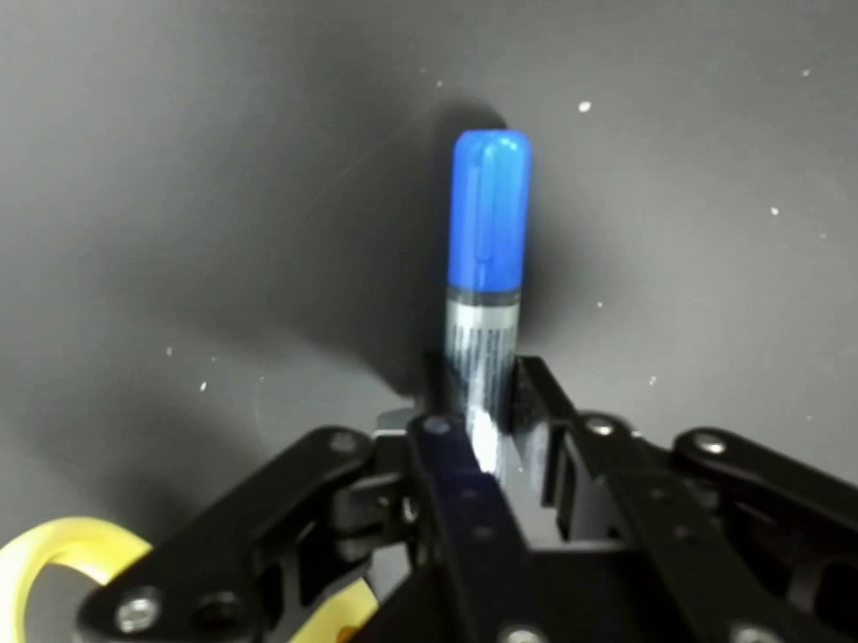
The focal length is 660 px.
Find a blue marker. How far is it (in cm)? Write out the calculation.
Position in the image: (492, 150)
Opposite edges: (447, 300), (518, 305)
Size in pixels = √((518 - 447)² + (305 - 300)²) = 71 px
True size ≈ 1.7 cm
Depth = focal length × true size / size in pixels = 660 × 1.7 / 71 = 15.8 cm
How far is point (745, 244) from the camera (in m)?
0.174
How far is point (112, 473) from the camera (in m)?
0.185
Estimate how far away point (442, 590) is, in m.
0.084
